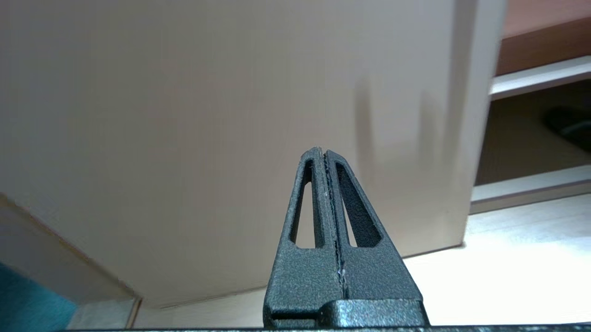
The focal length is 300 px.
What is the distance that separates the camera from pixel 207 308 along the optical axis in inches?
35.88

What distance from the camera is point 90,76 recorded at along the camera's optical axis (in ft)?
1.48

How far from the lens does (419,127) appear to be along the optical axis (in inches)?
22.02

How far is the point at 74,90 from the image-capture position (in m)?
0.46

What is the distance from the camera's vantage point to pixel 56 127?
1.656 ft

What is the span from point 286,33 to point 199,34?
124 millimetres

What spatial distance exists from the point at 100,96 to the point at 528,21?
817mm

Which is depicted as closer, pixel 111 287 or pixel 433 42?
pixel 433 42

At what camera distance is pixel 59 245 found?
2.543 ft

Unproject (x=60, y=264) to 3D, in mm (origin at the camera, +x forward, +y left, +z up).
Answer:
(843, 678, -266)

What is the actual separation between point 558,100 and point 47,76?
1432 millimetres

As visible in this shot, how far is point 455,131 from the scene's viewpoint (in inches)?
22.44

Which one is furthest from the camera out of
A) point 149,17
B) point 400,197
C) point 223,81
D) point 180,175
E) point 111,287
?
point 111,287

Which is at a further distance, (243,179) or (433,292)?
(433,292)

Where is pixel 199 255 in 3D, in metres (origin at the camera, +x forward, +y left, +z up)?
(0.772, 0.253, -0.218)

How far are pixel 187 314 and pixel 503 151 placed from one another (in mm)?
1121

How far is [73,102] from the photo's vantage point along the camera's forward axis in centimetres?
47.7

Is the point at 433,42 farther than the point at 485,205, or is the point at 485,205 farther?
the point at 485,205

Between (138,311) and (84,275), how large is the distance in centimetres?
20.6

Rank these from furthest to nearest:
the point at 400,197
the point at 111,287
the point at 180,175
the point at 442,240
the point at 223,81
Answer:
1. the point at 111,287
2. the point at 442,240
3. the point at 400,197
4. the point at 180,175
5. the point at 223,81

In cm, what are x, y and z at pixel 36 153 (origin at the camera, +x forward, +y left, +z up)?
(53.7, 47.6, 3.3)

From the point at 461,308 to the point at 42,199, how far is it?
970 millimetres

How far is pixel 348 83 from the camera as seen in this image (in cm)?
49.2
